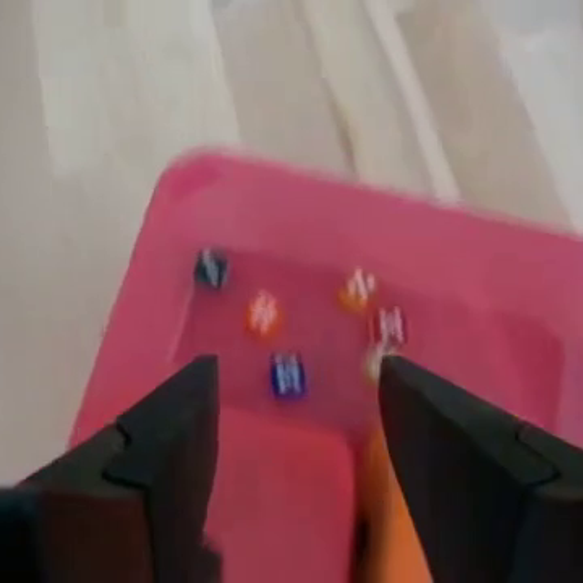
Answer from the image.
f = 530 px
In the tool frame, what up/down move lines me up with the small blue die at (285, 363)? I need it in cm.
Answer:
down by 5.4 cm
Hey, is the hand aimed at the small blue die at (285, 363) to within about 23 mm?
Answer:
nope
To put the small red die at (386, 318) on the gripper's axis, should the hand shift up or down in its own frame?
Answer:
down
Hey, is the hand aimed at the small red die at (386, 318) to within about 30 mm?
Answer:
nope
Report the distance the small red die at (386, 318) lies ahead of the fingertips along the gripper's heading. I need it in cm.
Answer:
12.0 cm
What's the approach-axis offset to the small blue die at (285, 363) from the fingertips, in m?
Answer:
0.108 m
